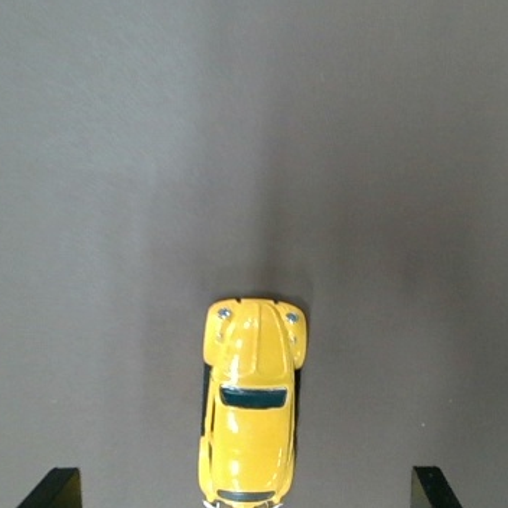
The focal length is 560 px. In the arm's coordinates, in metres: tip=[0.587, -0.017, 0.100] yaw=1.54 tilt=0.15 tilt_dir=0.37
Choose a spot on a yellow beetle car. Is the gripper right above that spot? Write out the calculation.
Yellow beetle car: pixel (254, 352)
Where the gripper would land: (248, 367)
Error right in the image ≈ 0.004 m
Error up in the image ≈ 0.006 m
Image right, in the arm's axes = (cos(yaw), sin(yaw)) = (cos(1.54), sin(1.54)) = (0.031, 1.000)
Image up, in the arm's axes = (-sin(yaw), cos(yaw)) = (-1.000, 0.031)
Move = error right × image right + error up × image up = 0.004 × (0.031, 1.000) + 0.006 × (-1.000, 0.031) = (-0.006, 0.004) m
New position = tip + move = (0.587, -0.017) + (-0.006, 0.004) = (0.581, -0.013) m
Distance to move = √((-0.006)² + 0.004²) = 0.007 m
Lined up (within 0.02 m)? 0.007 < 0.02, so yes
